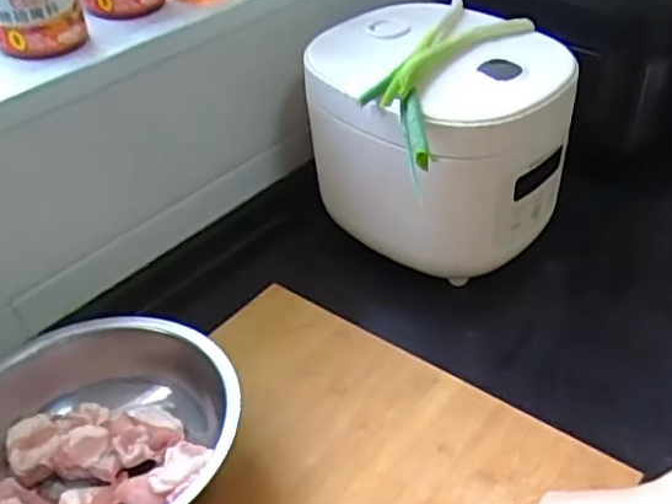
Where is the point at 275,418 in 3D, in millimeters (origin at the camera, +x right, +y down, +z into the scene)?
(-48, 137, 576)

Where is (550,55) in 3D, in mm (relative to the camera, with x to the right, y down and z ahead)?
(194, -176, 619)

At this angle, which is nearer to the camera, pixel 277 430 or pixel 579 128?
pixel 277 430

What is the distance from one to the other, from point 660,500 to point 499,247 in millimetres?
334

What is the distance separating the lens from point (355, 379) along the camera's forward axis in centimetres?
59.3

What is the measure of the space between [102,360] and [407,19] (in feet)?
1.36

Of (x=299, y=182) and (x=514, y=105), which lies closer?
(x=514, y=105)

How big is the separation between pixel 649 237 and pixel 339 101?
443 millimetres

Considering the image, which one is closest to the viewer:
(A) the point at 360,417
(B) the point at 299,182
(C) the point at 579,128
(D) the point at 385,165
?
(A) the point at 360,417

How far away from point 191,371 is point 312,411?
0.10m

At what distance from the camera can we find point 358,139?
2.054 ft

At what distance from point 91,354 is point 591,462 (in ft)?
1.31

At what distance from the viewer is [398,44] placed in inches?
26.12

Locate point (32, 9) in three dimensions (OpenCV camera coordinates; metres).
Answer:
(-0.223, -0.180, 0.582)

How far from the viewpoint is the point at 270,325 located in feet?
2.15

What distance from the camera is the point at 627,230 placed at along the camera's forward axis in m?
0.81

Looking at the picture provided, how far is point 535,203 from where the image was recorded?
0.64m

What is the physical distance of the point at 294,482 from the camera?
1.726 ft

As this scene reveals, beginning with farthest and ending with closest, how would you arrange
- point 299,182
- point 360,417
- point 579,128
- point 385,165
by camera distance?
1. point 299,182
2. point 579,128
3. point 385,165
4. point 360,417

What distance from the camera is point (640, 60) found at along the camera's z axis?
687mm

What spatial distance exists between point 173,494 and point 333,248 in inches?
15.35

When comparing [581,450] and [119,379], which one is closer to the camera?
[581,450]

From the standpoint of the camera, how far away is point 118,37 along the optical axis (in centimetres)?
61.9
